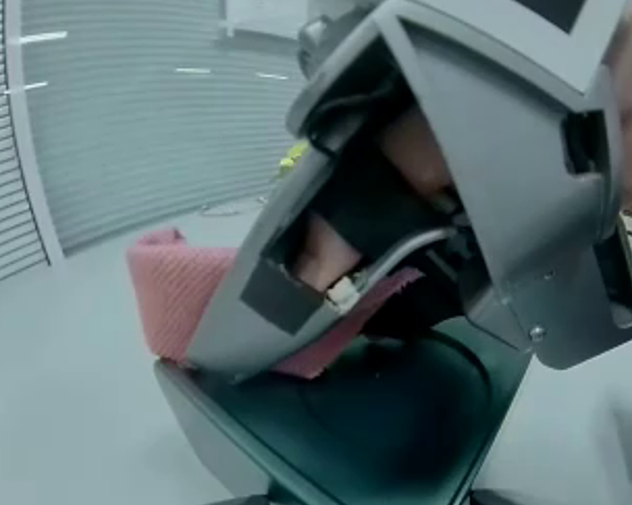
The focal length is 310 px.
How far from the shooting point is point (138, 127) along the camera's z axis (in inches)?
28.88

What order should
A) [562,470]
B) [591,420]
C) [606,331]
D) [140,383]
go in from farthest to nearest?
[140,383], [591,420], [562,470], [606,331]

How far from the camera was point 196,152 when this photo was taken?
0.86 m

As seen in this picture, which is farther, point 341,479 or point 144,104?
point 144,104

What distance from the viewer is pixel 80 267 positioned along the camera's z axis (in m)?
0.55

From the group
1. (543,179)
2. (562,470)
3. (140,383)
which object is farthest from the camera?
(140,383)

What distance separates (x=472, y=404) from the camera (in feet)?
0.32

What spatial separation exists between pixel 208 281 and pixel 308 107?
8.4 cm

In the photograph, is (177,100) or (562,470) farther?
(177,100)

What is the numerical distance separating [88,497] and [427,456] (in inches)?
7.77

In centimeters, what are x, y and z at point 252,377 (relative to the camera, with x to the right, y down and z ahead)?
(-2.9, 5.2, 12.7)

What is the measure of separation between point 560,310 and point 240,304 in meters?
0.11

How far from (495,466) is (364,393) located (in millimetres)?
109

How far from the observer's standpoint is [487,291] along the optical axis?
0.10 m

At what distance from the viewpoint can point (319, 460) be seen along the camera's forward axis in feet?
0.26

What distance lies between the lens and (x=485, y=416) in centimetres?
9.2

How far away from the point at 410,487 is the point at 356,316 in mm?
69

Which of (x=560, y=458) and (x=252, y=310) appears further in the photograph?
(x=560, y=458)

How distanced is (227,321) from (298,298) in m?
0.03

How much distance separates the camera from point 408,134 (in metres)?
0.08

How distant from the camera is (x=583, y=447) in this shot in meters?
0.13

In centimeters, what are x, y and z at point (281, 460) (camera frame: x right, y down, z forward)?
(-1.2, 6.1, 8.0)

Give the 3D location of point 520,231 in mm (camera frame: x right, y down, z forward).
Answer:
(44, -7, 62)
